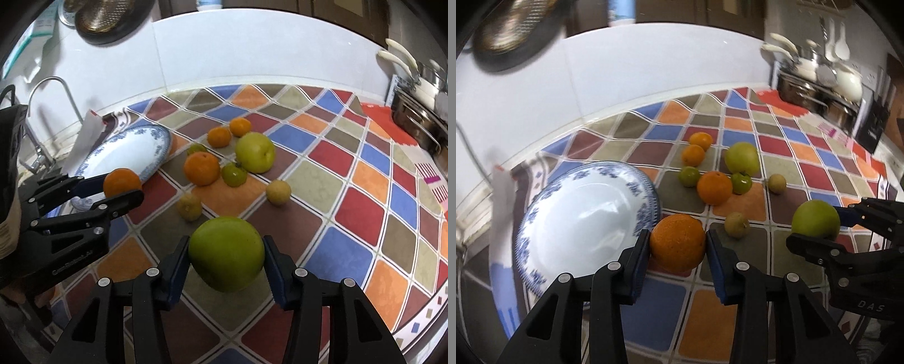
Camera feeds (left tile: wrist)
(1) Find the depth of the orange at (122, 181).
Solution: approximately 14.2 cm
(2) Give me the depth of pixel (331, 278).
Solution: approximately 12.5 cm
(3) what is distance of the big green apple at (225, 253) to the camera
Solution: approximately 8.7 cm
(4) Which one's further back, pixel (129, 320) or the chequered mat at (336, 181)?
Solution: the chequered mat at (336, 181)
